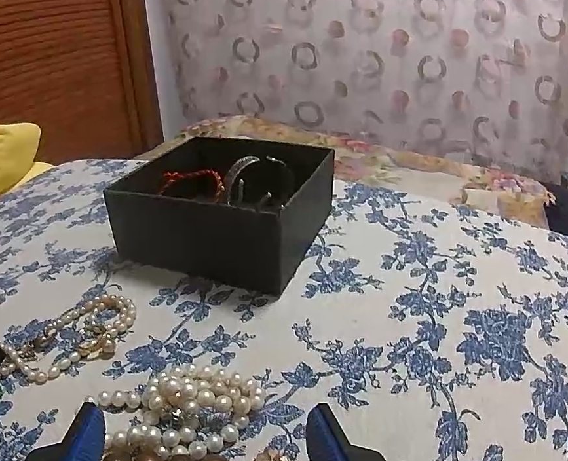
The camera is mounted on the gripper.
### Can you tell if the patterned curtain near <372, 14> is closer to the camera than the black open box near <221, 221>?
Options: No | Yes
No

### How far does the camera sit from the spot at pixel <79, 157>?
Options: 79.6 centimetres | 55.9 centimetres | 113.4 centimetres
113.4 centimetres

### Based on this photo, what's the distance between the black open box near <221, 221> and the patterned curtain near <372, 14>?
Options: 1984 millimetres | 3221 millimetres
1984 millimetres

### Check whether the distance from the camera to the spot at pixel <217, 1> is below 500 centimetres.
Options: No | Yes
Yes

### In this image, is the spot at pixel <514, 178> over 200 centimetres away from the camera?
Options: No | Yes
No

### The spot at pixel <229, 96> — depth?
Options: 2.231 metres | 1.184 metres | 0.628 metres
2.231 metres

